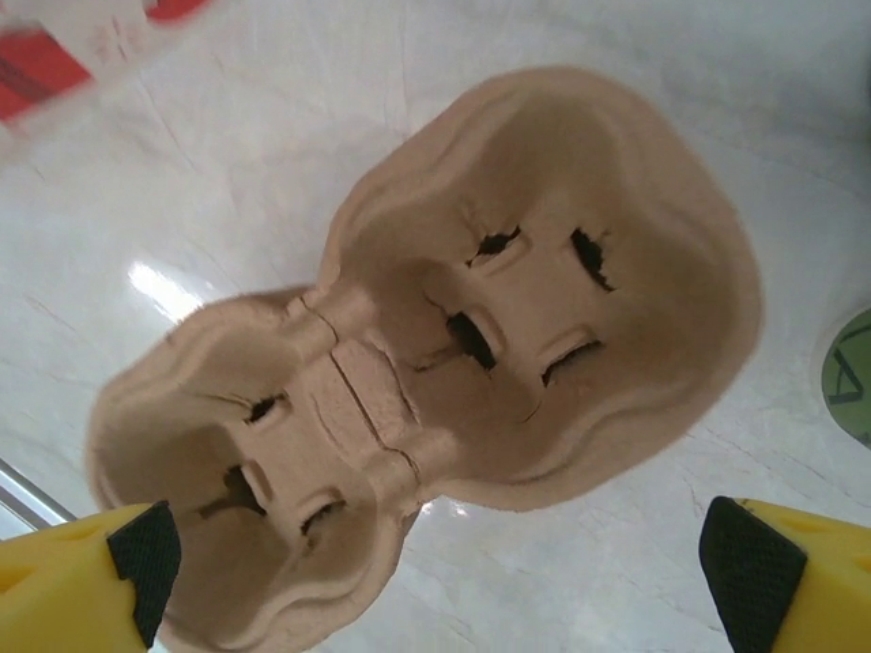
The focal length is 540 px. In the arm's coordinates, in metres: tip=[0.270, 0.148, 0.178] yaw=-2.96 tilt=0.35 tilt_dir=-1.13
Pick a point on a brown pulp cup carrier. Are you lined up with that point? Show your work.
Brown pulp cup carrier: at (449, 367)
Spot straight below the gripper: (457, 422)
Gap right in the picture: about -0.004 m
Gap up in the picture: about 0.013 m
Picture right, in the arm's axes = (cos(yaw), sin(yaw)) = (cos(-2.96), sin(-2.96)) = (-0.984, -0.181)
Picture up, in the arm's axes = (-sin(yaw), cos(yaw)) = (0.181, -0.984)
Move = gap right * picture right + gap up * picture up = -0.004 * (-0.984, -0.181) + 0.013 * (0.181, -0.984) = (0.006, -0.012) m
Goal = tip + move = (0.270, 0.148) + (0.006, -0.012) = (0.276, 0.136) m
Distance to move = sqrt(0.006^2 + (-0.012)^2) = 0.013 m
Lined up (within 0.02 m)? 0.013 < 0.02, so yes
